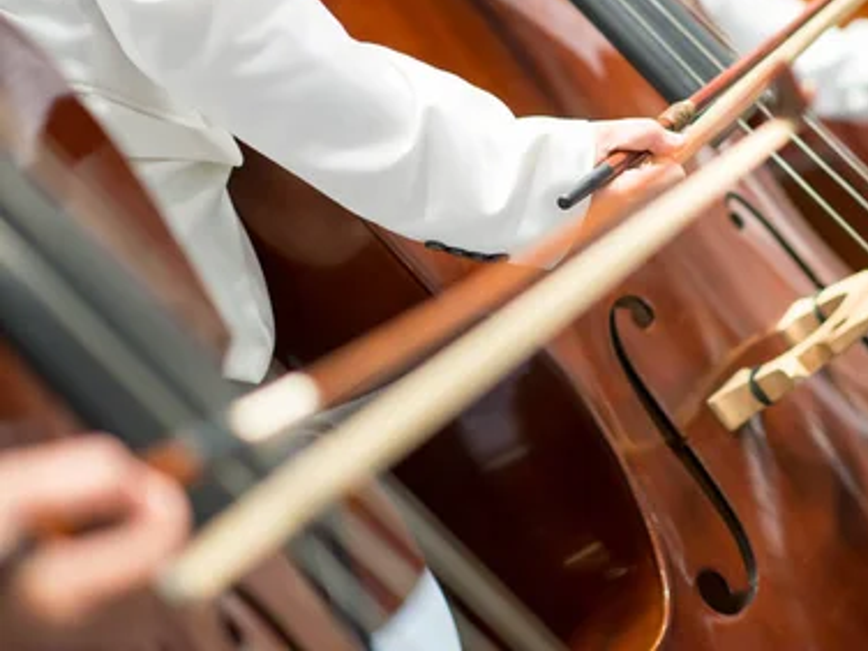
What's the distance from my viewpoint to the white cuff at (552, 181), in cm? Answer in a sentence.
The z-distance from the camera to the white cuff at (552, 181) is 228.9 cm.
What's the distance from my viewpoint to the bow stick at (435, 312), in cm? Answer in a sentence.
The z-distance from the camera to the bow stick at (435, 312) is 194.3 cm.
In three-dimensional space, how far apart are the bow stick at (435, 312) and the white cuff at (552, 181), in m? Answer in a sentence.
The distance of the bow stick at (435, 312) from the white cuff at (552, 181) is about 0.367 m.
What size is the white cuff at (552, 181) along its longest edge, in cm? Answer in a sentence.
The maximum extent of the white cuff at (552, 181) is roughly 13.2 cm.
